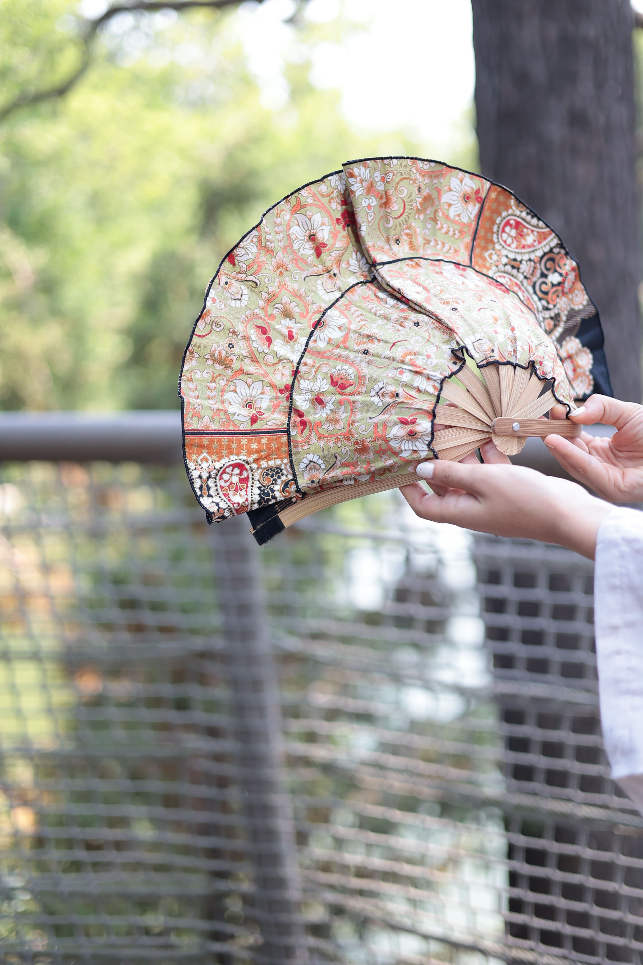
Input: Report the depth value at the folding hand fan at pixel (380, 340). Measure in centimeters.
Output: 68.9cm
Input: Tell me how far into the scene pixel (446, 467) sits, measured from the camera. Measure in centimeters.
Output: 67.2cm
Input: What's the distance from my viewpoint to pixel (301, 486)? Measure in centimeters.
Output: 69.7cm
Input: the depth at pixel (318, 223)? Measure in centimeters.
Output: 69.8cm
